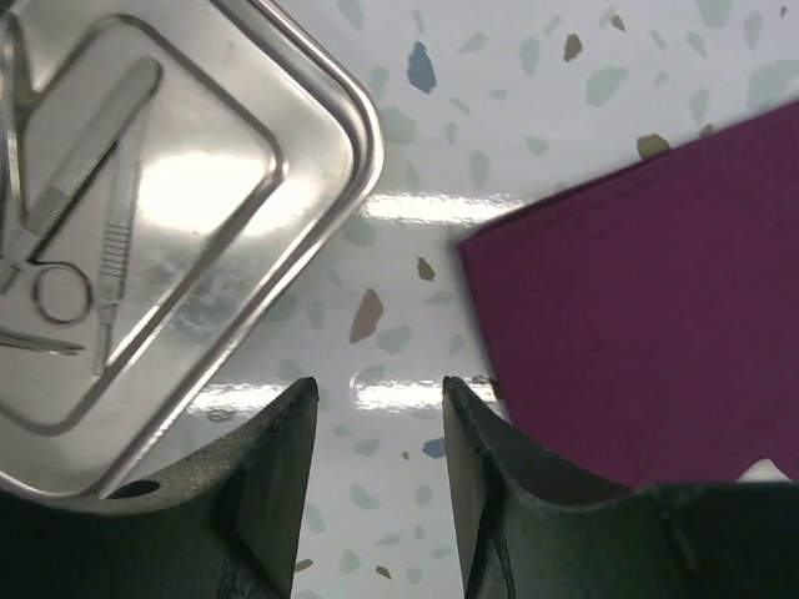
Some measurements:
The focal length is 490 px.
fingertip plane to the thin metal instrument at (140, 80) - 12.3 cm
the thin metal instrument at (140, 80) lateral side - left
